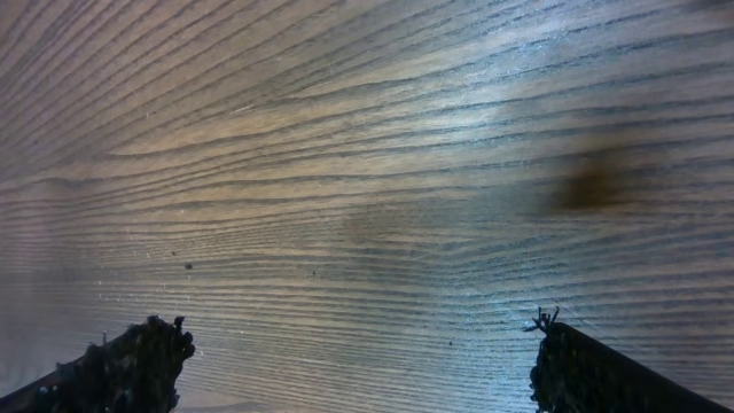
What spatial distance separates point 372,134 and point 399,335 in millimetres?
90

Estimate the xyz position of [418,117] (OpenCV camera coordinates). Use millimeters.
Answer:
(21, -33, 142)

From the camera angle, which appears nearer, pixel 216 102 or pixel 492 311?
pixel 492 311

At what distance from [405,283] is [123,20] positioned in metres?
0.198

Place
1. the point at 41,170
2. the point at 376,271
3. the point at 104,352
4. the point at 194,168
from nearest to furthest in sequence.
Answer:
1. the point at 104,352
2. the point at 376,271
3. the point at 194,168
4. the point at 41,170

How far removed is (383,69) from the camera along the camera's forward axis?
143 millimetres

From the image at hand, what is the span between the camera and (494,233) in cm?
14.0

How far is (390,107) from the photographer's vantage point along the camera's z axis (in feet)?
0.477

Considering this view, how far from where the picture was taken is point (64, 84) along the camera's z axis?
0.742 ft

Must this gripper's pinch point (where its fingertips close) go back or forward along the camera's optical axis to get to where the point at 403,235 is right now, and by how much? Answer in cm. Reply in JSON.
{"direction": "forward", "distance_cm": 6.1}

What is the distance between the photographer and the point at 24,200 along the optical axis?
27.8 cm

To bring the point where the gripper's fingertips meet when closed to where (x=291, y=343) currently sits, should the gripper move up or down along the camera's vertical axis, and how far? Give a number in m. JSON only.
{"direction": "down", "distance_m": 0.039}

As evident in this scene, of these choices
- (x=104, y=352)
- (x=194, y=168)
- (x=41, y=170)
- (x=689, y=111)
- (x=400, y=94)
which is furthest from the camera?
(x=41, y=170)

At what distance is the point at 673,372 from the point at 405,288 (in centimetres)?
9.7

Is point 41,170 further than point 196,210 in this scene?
Yes

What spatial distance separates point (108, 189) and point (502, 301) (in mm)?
237

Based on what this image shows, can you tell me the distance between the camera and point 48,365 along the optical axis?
32.6 centimetres

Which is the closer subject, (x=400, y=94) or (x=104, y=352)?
(x=104, y=352)

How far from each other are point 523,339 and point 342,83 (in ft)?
0.409

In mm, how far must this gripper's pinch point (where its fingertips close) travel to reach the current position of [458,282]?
68

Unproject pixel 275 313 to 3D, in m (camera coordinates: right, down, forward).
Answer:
(-0.047, 0.058, 0.197)

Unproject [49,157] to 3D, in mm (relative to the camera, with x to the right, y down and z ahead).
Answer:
(-214, -32, 252)

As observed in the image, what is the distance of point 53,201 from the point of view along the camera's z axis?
262mm

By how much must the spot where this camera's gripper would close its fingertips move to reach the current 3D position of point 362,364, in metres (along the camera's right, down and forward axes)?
(0.000, 0.043, 0.086)

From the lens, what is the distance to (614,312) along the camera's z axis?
0.129 meters

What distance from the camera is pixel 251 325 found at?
20.7 cm
